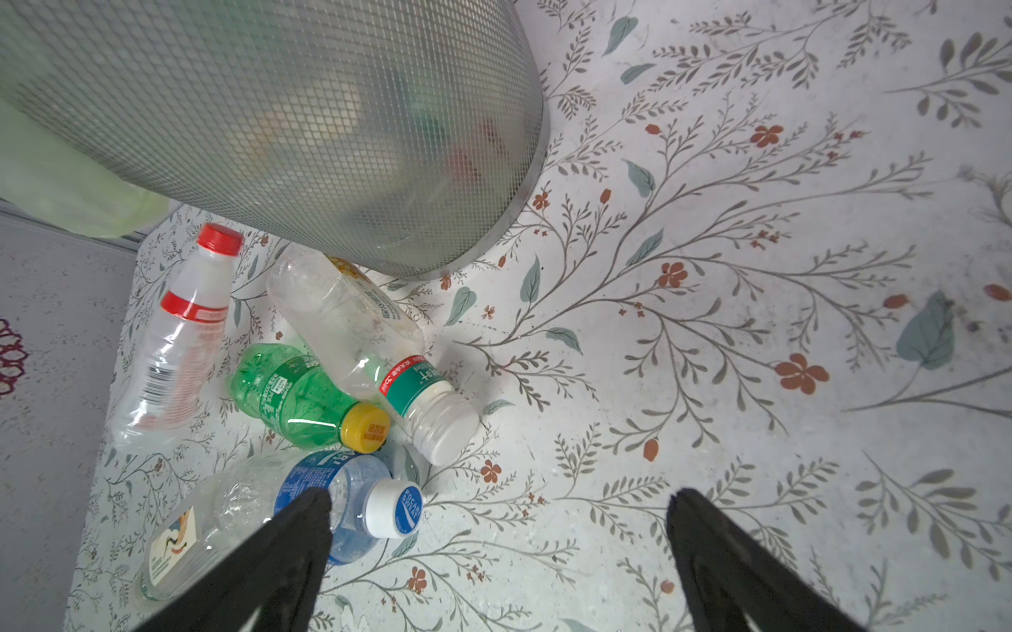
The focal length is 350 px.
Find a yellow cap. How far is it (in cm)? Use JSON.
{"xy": [367, 422], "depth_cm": 24.5}
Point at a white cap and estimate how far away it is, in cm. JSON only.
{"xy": [395, 496], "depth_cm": 21.6}
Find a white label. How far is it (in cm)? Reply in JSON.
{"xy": [177, 538], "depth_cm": 28.0}
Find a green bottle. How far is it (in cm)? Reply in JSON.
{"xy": [282, 389], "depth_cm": 26.2}
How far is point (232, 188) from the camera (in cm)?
16.6
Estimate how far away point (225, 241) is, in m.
0.356
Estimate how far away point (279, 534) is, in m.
0.075
